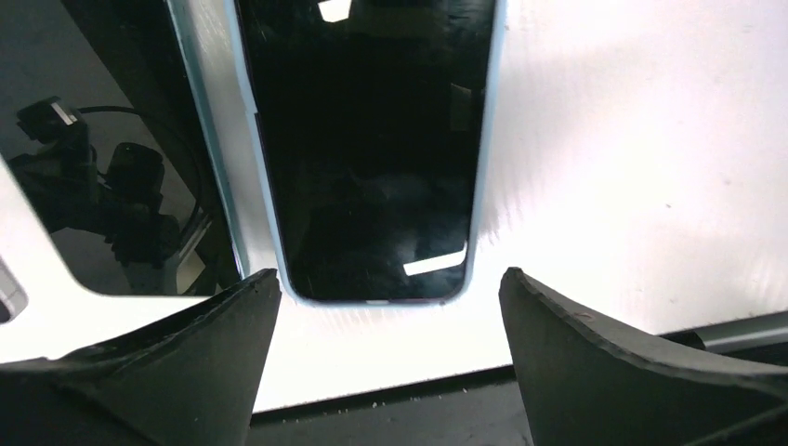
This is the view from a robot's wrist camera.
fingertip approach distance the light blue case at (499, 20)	4.2 cm
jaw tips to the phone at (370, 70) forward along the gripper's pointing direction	3.7 cm
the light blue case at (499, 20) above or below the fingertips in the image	Above
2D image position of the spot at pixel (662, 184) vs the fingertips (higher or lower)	Higher
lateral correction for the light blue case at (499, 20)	Right
